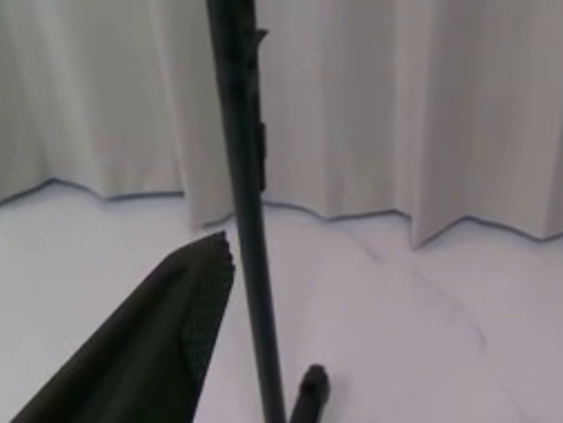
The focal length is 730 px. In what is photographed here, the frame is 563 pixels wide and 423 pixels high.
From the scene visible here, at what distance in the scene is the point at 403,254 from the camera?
132.8cm

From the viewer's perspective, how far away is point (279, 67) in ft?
4.269

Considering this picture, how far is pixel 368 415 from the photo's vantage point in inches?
40.26

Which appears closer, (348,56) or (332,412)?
(332,412)

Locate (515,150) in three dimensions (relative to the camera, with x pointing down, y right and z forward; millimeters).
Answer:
(-114, 420, 1267)

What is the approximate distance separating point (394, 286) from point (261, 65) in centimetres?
44.2

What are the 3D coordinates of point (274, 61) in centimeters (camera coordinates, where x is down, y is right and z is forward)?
(-25.3, -0.4, 128.6)

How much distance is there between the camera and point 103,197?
4.912 ft

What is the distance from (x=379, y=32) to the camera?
48.10 inches

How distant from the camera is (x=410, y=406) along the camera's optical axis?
1028 mm

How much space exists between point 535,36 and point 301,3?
0.382 metres

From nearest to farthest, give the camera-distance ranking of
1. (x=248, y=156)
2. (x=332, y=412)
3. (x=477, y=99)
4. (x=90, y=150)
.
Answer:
(x=248, y=156)
(x=332, y=412)
(x=477, y=99)
(x=90, y=150)

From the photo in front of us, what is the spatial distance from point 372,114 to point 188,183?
354 mm

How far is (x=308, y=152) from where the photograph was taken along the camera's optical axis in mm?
1365

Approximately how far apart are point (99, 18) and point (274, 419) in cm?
79.9

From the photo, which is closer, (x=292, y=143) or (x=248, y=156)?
(x=248, y=156)

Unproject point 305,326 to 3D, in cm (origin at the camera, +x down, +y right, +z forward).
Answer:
(18.6, 4.2, 118.5)

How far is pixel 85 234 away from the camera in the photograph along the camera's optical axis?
1420mm

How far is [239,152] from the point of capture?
0.611 m

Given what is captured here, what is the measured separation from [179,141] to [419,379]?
0.593 meters

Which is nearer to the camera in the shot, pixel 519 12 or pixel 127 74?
pixel 519 12

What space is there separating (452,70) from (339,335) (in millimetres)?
474

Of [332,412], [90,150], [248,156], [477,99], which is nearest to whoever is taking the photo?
[248,156]
